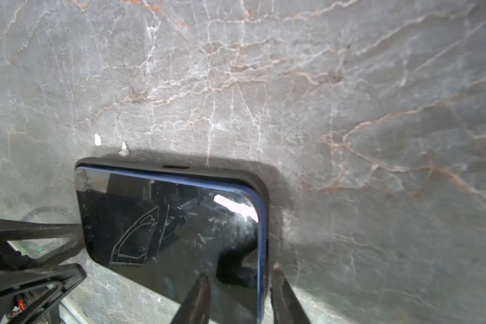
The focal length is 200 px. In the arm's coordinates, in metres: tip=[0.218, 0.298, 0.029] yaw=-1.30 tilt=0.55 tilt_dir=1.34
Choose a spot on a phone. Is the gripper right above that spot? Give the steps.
Phone: pixel (174, 223)
Where the gripper would land: (240, 279)
Error right in the image ≈ -0.040 m
Error up in the image ≈ 0.019 m
Image right, in the arm's axes = (cos(yaw), sin(yaw)) = (cos(-1.30), sin(-1.30)) = (0.267, -0.964)
Image up, in the arm's axes = (-sin(yaw), cos(yaw)) = (0.964, 0.267)
Move = error right · image right + error up · image up = -0.040 · (0.267, -0.964) + 0.019 · (0.964, 0.267) = (0.008, 0.044) m
Goal = tip + move = (0.218, 0.298) + (0.008, 0.044) = (0.226, 0.342) m
Distance to move = √(0.008² + 0.044²) = 0.045 m
Lined up (within 0.02 m)? 0.045 ≥ 0.02, so no
